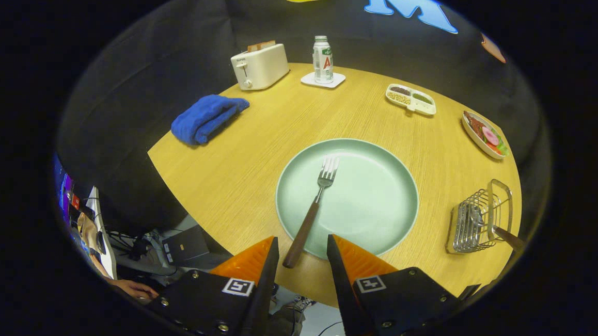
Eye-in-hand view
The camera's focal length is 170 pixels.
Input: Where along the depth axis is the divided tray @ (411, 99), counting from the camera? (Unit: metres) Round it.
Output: Its depth is about 0.36m.
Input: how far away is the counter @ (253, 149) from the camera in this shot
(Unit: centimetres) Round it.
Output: The counter @ (253, 149) sits about 33cm away.
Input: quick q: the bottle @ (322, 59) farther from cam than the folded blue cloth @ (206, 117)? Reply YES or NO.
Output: YES
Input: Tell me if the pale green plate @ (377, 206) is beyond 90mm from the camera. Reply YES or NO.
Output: YES
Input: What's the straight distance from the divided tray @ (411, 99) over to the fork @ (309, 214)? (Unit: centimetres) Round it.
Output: Just about 45cm.
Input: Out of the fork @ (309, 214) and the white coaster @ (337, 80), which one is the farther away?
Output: The white coaster is the more distant one.
